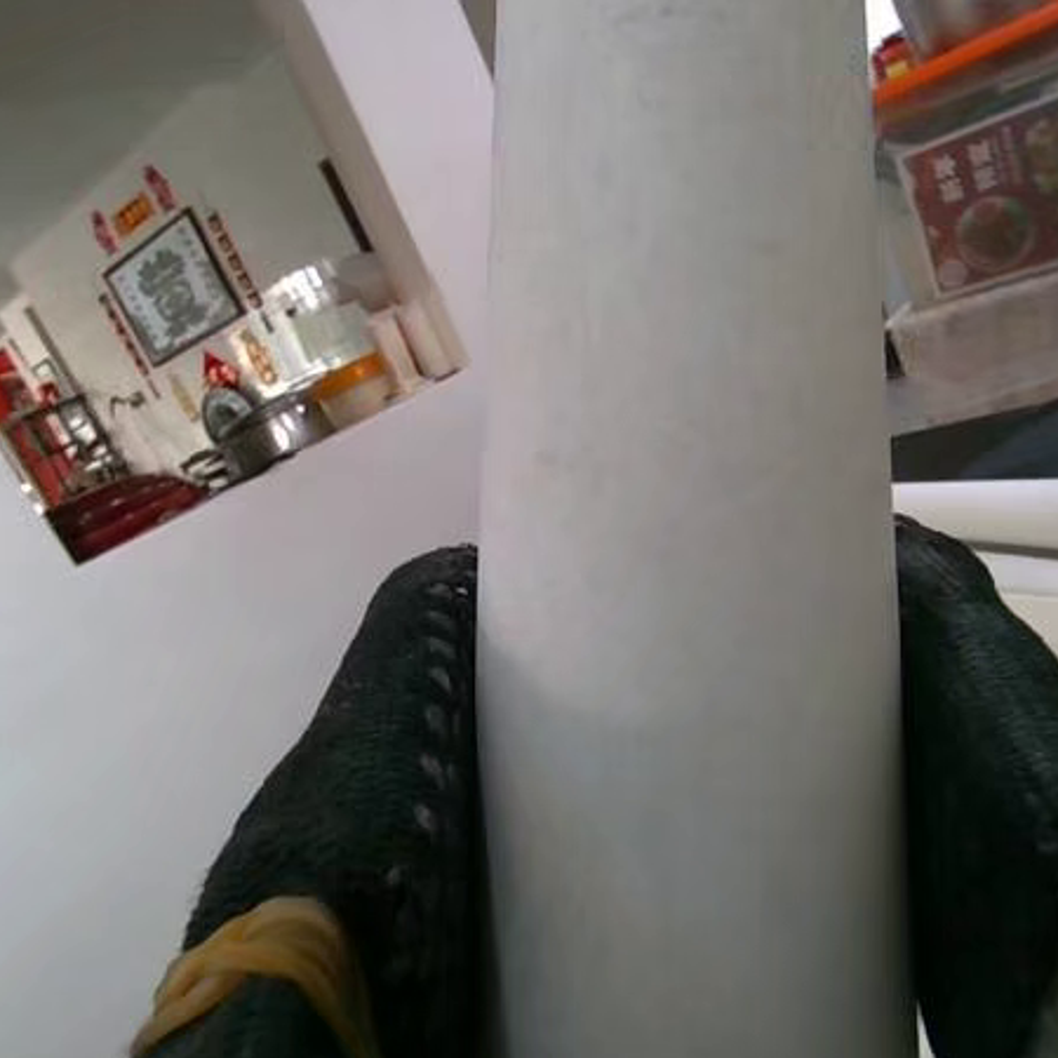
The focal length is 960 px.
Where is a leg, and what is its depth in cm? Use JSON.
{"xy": [687, 588], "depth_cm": 6.7}
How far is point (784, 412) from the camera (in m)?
0.066
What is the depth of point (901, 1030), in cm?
6.7
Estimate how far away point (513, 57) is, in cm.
7.0
